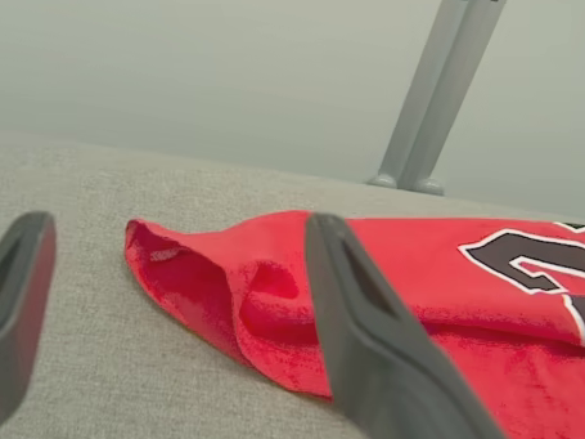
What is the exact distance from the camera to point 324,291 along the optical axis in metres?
0.10

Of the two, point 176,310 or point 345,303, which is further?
point 176,310

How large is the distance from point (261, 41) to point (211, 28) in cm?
5.9

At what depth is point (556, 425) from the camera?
0.26 metres

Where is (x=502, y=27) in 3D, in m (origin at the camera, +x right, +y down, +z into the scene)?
(0.231, -0.217, 0.761)

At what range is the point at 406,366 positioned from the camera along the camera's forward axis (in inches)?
3.21

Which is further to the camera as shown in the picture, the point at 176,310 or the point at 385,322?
the point at 176,310

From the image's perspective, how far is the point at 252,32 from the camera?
70.5 centimetres

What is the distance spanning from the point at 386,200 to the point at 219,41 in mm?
326

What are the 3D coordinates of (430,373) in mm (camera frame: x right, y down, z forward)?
(16, 18, 80)

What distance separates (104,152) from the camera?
0.42m

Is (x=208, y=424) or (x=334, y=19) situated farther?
(x=334, y=19)

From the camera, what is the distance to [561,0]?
2.482 feet

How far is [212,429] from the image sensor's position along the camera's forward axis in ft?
0.81

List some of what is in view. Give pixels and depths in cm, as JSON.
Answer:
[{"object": "hem", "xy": [211, 272], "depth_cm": 28.1}]

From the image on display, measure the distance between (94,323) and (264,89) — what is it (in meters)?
0.51

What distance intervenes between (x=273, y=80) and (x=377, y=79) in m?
0.12

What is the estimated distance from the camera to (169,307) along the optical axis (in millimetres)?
286
